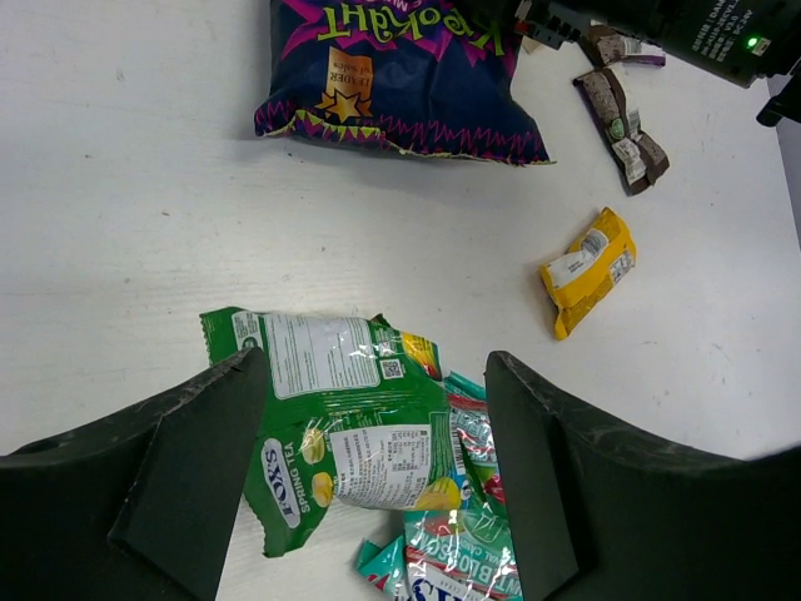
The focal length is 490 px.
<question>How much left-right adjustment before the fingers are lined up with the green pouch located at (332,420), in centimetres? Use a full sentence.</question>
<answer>The side offset from the fingertips to the green pouch located at (332,420) works out to 2.5 centimetres to the left.</answer>
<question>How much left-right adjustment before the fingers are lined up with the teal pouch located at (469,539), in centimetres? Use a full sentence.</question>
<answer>The side offset from the fingertips to the teal pouch located at (469,539) works out to 5.6 centimetres to the right.</answer>
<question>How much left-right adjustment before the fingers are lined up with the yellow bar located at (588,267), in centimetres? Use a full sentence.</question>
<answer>The side offset from the fingertips to the yellow bar located at (588,267) works out to 16.7 centimetres to the right.</answer>
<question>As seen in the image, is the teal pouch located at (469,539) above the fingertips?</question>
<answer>No.</answer>
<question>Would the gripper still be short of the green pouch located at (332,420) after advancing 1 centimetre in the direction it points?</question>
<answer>yes</answer>
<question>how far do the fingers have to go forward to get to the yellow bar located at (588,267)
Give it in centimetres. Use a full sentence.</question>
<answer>The fingertips would draw level with the yellow bar located at (588,267) after a forward move of 19.9 centimetres.</answer>
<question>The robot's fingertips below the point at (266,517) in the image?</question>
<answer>No.</answer>
